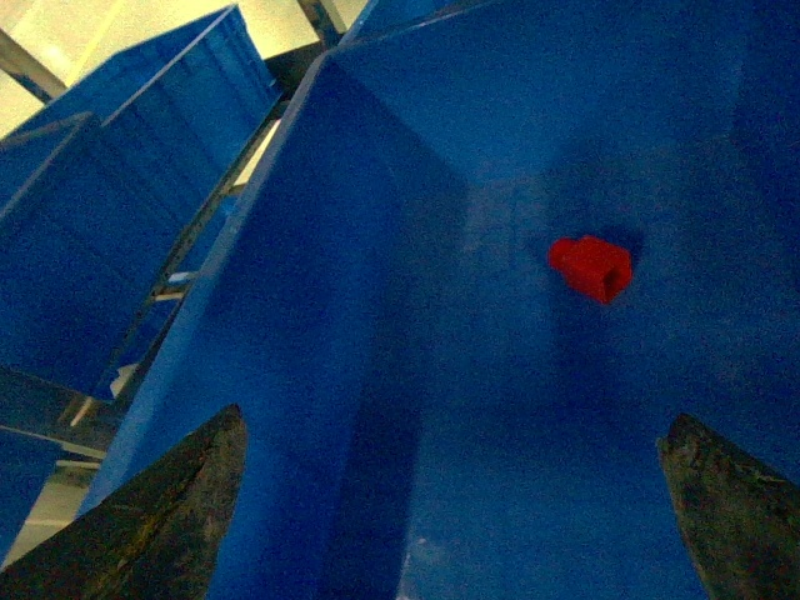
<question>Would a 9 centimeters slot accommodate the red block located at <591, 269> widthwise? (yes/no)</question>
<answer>Yes</answer>
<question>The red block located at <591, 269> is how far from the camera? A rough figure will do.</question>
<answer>Maybe 36 centimeters.</answer>
